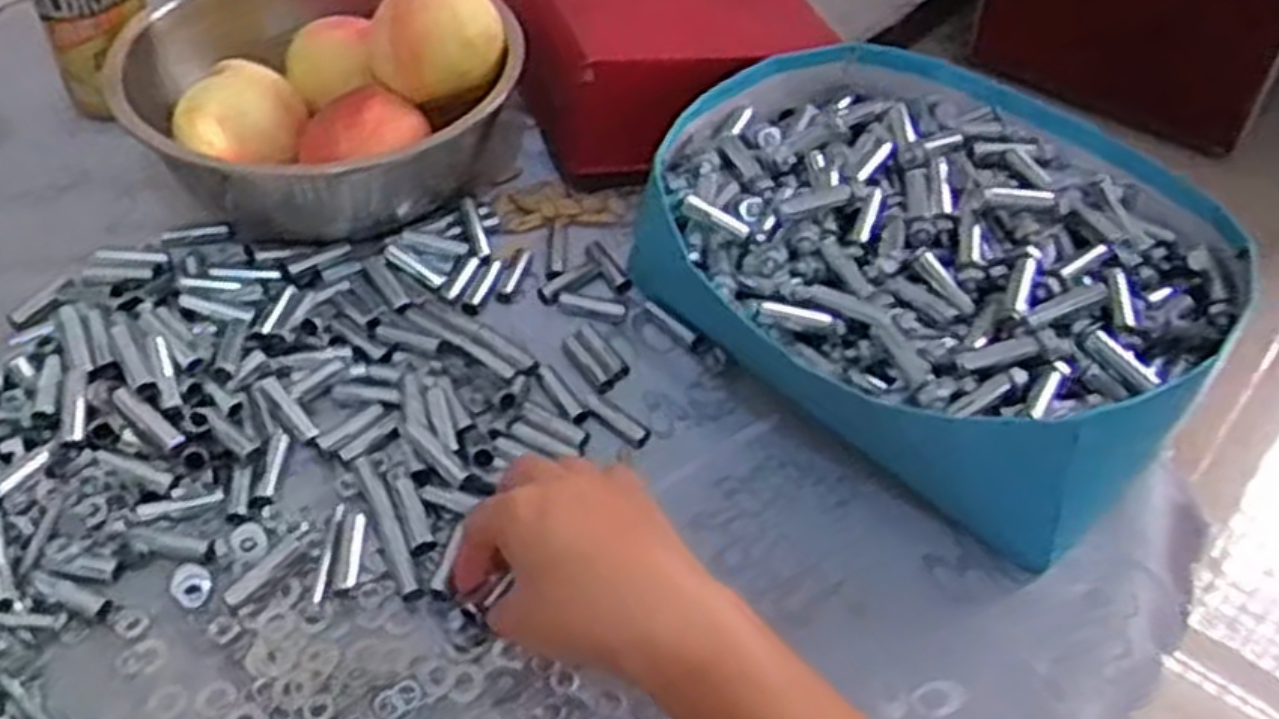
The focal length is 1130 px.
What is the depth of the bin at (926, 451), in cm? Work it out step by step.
Endpoints: (695, 98), (1172, 436)
True span ≈ 32.2 cm
Apparent span = √((1172 - 695)² + (436 - 98)²) = 585 px
Depth = focal length · true span / apparent span = 1130 · 32.2 / 585 = 62.2 cm
